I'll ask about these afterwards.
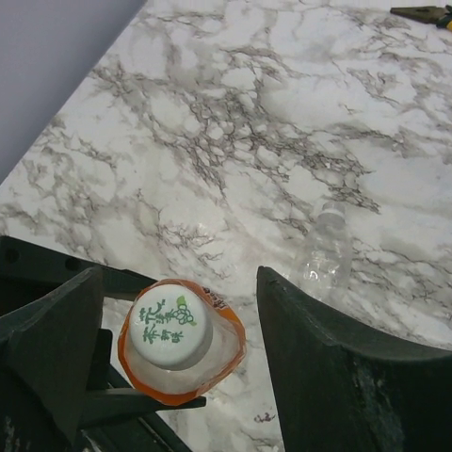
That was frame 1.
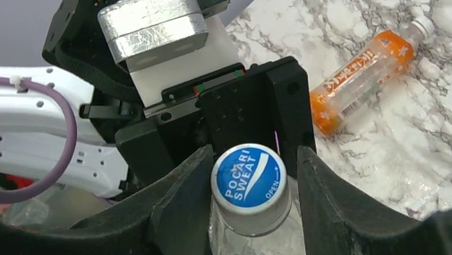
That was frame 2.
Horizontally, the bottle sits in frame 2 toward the right.
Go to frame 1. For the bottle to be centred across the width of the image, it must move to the left.
